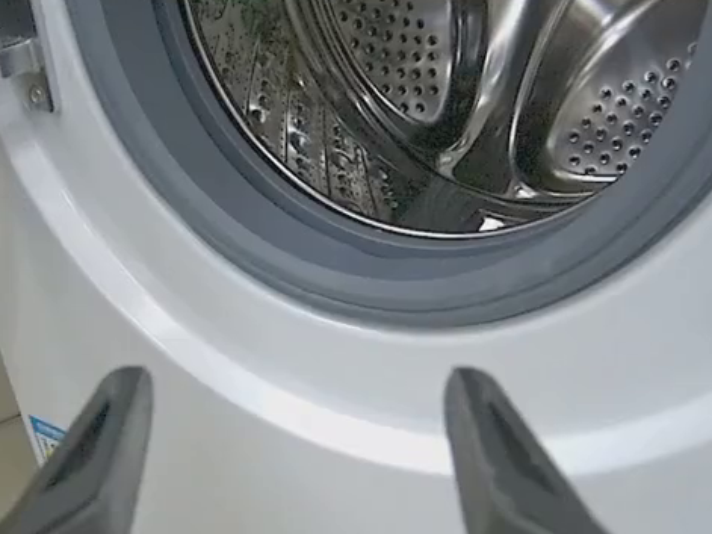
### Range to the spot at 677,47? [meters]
Roughly 0.630 m.

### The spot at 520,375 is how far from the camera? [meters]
Roughly 0.370 m.

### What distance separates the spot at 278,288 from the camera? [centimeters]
It's roughly 41.8 cm from the lens.

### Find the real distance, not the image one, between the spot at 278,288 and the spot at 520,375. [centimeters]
Somewhere around 13.9 cm.

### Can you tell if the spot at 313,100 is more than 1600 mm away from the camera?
no

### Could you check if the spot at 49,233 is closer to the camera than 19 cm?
no

